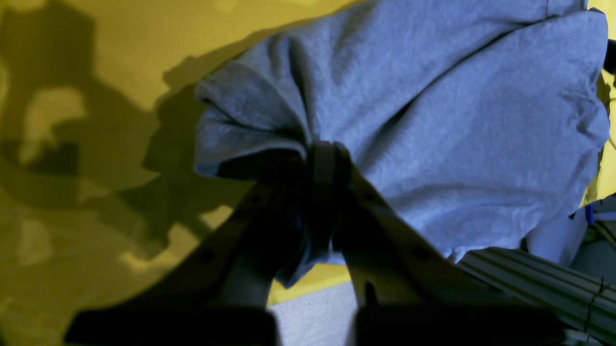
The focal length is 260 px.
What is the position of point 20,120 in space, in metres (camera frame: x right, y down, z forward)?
(-0.157, -0.029, 0.137)

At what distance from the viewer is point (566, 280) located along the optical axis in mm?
395

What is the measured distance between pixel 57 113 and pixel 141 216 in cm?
7.3

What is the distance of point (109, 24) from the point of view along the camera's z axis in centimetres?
14.4

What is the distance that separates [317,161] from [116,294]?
168mm

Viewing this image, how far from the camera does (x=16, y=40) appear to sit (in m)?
0.130

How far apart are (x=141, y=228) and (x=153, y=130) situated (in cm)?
6.4

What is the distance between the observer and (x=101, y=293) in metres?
0.166

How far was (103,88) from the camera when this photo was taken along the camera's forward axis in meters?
0.148

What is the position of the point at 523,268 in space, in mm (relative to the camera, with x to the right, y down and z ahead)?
(357, 158, 439)

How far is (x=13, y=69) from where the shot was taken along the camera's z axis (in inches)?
5.20

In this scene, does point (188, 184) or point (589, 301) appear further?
point (589, 301)

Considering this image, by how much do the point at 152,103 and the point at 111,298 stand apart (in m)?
0.129

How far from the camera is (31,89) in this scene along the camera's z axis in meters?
0.136

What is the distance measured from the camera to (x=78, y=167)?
15.0 cm

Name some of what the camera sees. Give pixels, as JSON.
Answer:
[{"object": "t-shirt", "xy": [457, 120]}]

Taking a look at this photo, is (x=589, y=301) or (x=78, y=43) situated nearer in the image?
(x=78, y=43)

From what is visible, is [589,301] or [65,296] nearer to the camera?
[65,296]
